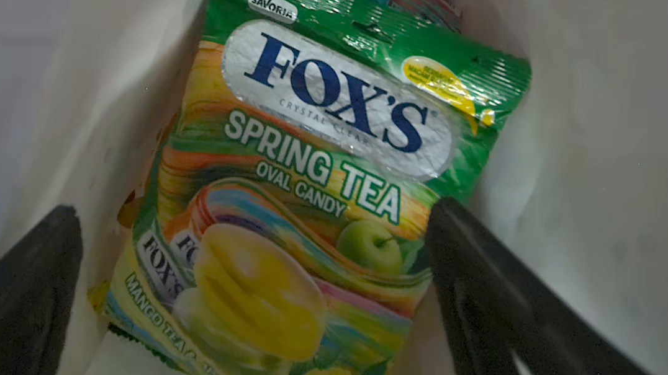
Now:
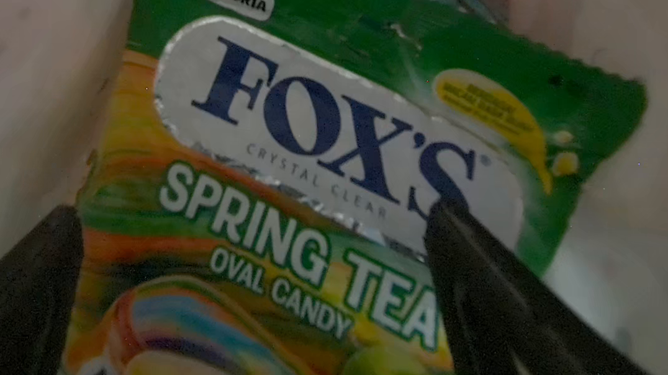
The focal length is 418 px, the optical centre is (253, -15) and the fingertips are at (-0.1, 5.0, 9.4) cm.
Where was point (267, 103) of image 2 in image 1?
[292, 75]
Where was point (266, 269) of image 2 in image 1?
[292, 175]
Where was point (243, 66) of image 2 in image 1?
[277, 51]
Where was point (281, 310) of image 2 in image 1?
[301, 200]
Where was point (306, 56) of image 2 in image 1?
[318, 46]
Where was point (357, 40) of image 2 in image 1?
[351, 37]
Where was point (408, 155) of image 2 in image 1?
[384, 109]
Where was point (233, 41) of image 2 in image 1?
[271, 36]
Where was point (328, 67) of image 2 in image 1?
[332, 53]
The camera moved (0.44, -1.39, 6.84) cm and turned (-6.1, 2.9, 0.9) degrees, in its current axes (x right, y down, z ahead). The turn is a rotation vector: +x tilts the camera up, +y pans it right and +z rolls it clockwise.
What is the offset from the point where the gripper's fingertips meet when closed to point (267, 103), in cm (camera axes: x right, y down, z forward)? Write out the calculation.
In image 1: (292, 75)
Lens distortion: small
Corrected for the turn = (292, 75) rotated by (6.1, -2.9, -0.9) degrees = (271, 29)
Parallax in y = 29 − 103 = -74 px
Pixels from centre = 29 − (-15) = 44 px
Depth = (focal length × move down − pixels from centre × move ahead) / parallax = (418 × (-1.39) − 44 × 6.84) / (-74) = (-581.02 − 300.96) / (-74) = -881.98 / (-74) = 11.9 cm
Right of the camera ≈ 0.4 cm
Down from the camera ≈ 3.2 cm
Offset = (right, down, depth) − fingertips = (0.4, 3.2, 11.9) − (-0.1, 5.0, 9.4) = (0.5, -1.8, 2.5) cm
If I closed now, would that point be between the fingertips? no
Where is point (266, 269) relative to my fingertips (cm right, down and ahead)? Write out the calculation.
In image 1: (292, 175)
Lens distortion: small
Corrected for the turn = (292, 175) rotated by (6.1, -2.9, -0.9) degrees = (272, 123)
Parallax in y = 123 − 269 = -146 px
Pixels from centre = 123 − (-15) = 138 px
Depth = (focal length × move down − pixels from centre × move ahead) / parallax = (418 × (-1.39) − 138 × 6.84) / (-146) = (-581.02 − 943.92) / (-146) = -1524.94 / (-146) = 10.4 cm
Right of the camera ≈ 0.3 cm
Down from the camera ≈ 6.7 cm
Offset = (right, down, depth) − fingertips = (0.3, 6.7, 10.4) − (-0.1, 5.0, 9.4) = (0.4, 1.7, 1.0) cm
If I closed now, would that point be between the fingertips? no
